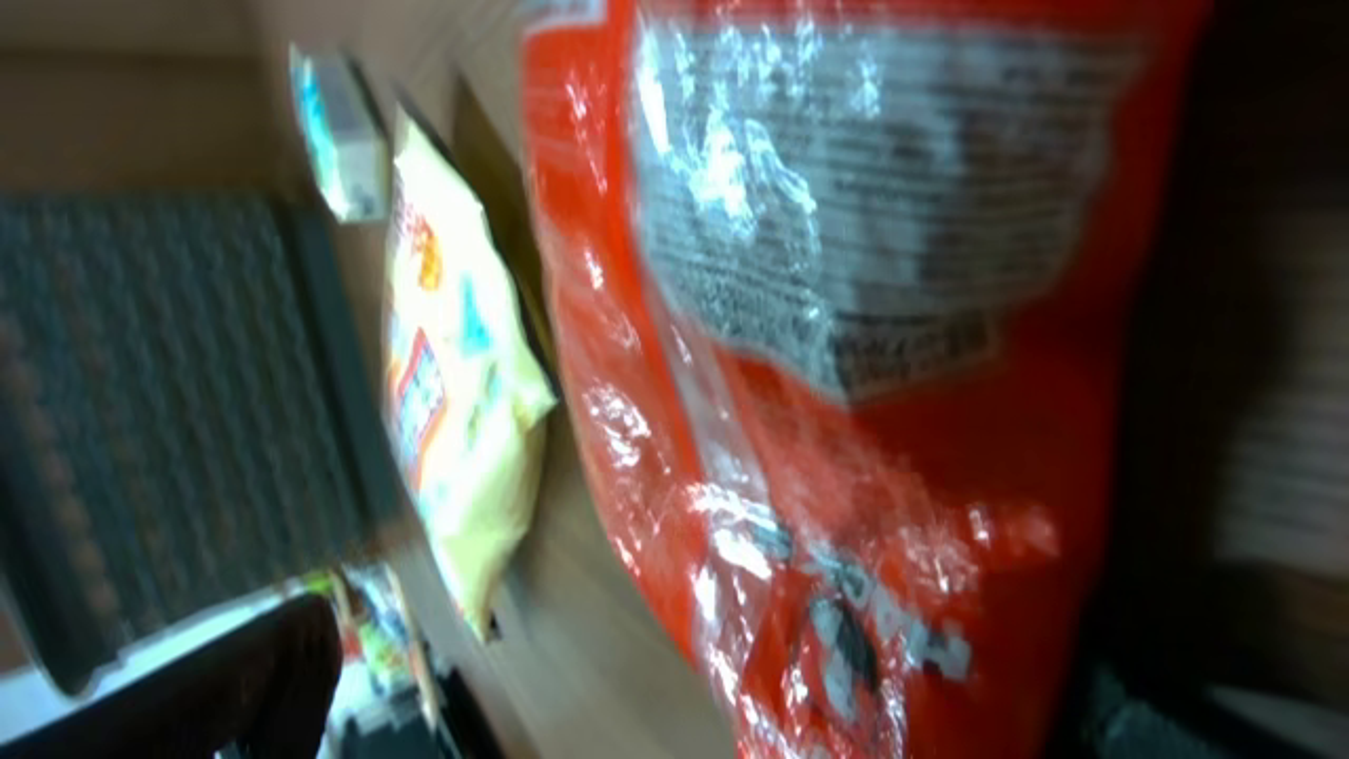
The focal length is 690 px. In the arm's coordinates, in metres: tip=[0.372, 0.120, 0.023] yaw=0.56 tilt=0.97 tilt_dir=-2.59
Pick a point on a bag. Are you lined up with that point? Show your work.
Bag: at (846, 180)
Where the gripper would land, going straight down: (721, 601)
Error right in the image ≈ 0.019 m
Error up in the image ≈ 0.062 m
Image right, in the arm's axes = (cos(yaw), sin(yaw)) = (cos(0.56), sin(0.56)) = (0.847, 0.531)
Image up, in the arm's axes = (-sin(yaw), cos(yaw)) = (-0.531, 0.847)
Move = error right × image right + error up × image up = 0.019 × (0.847, 0.531) + 0.062 × (-0.531, 0.847) = (-0.017, 0.063) m
Target = tip + move = (0.372, 0.120) + (-0.017, 0.063) = (0.355, 0.183) m
Distance to move = √((-0.017)² + 0.063²) = 0.065 m
Lined up (within 0.02 m)? 0.065 ≥ 0.02, so no
